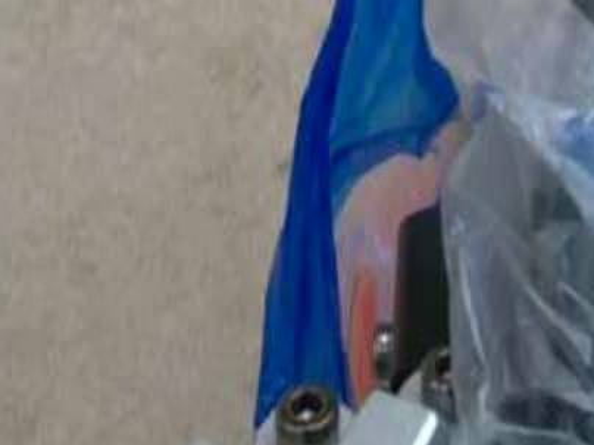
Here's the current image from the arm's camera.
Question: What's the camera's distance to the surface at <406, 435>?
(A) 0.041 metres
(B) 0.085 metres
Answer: (B) 0.085 metres

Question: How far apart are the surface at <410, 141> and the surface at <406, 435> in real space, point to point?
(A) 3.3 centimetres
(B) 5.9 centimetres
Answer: (B) 5.9 centimetres

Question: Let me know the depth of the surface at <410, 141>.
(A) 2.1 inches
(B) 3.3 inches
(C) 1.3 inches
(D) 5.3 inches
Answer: (D) 5.3 inches

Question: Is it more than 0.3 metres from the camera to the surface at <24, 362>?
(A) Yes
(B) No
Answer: (A) Yes

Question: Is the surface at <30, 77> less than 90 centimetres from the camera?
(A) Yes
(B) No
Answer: (A) Yes

